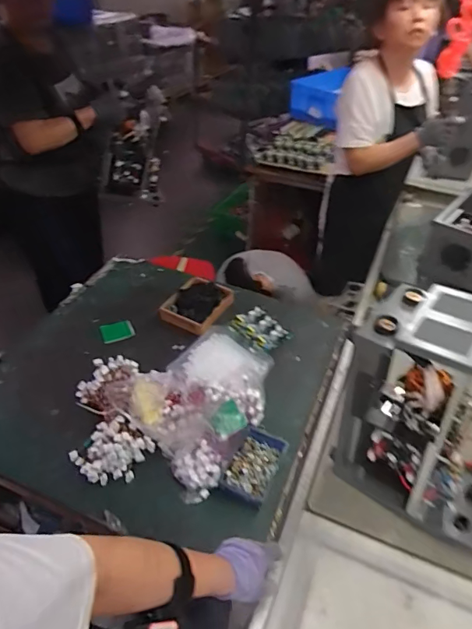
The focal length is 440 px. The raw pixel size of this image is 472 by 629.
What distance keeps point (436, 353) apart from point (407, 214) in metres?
1.42

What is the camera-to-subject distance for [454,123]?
52.52 inches

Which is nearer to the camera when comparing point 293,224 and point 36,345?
point 36,345

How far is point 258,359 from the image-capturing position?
1.11m

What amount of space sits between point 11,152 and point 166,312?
914mm

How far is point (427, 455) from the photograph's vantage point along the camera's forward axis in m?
0.72

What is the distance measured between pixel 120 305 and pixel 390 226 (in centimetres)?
104.2

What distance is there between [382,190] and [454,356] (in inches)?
46.99

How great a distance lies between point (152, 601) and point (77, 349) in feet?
2.49

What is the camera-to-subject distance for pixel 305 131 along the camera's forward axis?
2549 mm

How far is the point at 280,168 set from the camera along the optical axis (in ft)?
6.95

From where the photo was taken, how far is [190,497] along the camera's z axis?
0.85m

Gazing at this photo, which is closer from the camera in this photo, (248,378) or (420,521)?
(420,521)

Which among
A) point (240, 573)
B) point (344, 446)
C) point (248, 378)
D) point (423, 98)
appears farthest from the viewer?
point (423, 98)

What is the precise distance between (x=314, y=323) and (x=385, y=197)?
28.48 inches

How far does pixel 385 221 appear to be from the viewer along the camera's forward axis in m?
1.68

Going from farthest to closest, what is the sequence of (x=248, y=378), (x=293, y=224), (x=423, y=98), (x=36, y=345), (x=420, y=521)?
(x=293, y=224) → (x=423, y=98) → (x=36, y=345) → (x=248, y=378) → (x=420, y=521)

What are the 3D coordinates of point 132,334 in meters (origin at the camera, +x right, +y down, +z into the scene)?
(-0.280, 0.054, 1.199)

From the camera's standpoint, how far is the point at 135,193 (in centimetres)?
175.4

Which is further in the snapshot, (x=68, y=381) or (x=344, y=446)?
(x=68, y=381)

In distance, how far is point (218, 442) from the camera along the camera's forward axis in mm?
876

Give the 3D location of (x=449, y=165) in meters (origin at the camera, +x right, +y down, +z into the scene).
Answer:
(0.989, -0.692, 2.064)

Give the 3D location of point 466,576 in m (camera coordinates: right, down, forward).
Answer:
(0.392, 0.446, 0.757)
